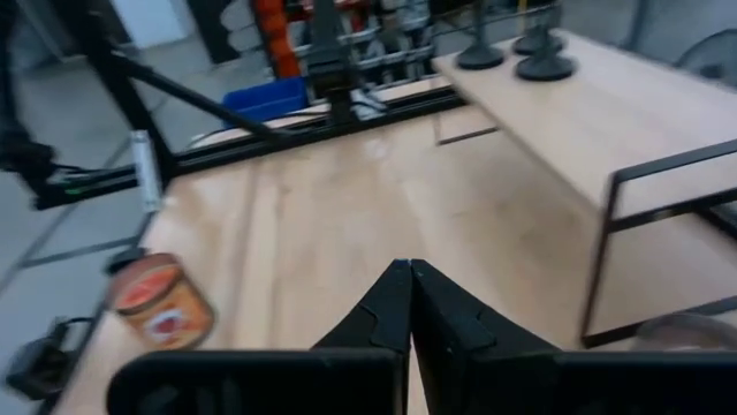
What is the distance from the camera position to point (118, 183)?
0.738 metres

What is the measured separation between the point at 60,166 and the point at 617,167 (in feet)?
3.052

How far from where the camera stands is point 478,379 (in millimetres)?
51

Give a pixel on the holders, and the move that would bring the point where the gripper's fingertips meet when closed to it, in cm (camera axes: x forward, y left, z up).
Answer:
(541, 62), offset (33.0, -19.3, 19.4)

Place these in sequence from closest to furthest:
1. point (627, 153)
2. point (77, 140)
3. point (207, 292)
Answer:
point (627, 153)
point (207, 292)
point (77, 140)

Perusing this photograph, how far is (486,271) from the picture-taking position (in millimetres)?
418

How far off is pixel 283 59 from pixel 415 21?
3.116 feet

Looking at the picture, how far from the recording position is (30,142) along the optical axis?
67.0 cm

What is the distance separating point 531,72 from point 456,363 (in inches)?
17.98

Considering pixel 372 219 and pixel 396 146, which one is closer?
pixel 372 219

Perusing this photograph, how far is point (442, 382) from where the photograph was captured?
0.228 feet

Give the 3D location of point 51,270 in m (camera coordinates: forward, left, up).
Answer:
(2.033, 1.767, -0.331)

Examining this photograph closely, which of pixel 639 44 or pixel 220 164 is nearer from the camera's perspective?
pixel 220 164

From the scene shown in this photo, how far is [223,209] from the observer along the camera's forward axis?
2.034 ft

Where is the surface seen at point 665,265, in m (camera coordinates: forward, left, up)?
(0.380, -0.304, -0.057)

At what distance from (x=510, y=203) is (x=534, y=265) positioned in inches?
4.44

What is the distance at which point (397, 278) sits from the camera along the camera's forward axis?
0.089m

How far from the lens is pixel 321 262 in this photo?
0.478 metres
